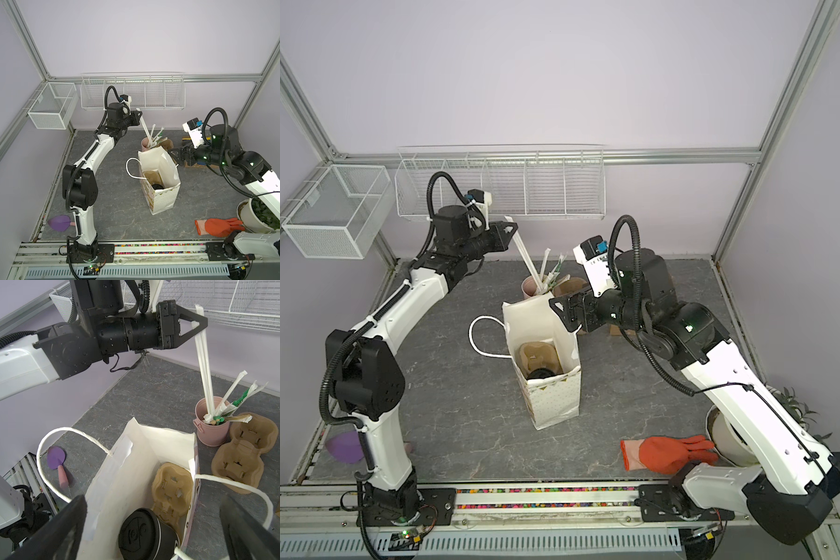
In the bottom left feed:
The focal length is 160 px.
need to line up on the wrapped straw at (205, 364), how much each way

11.8 cm right, then 2.4 cm up

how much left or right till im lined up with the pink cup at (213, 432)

17.2 cm right

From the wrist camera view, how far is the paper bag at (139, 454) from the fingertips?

23.3 cm

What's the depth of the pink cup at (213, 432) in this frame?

43.1 cm

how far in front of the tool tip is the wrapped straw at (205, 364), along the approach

28.5 cm

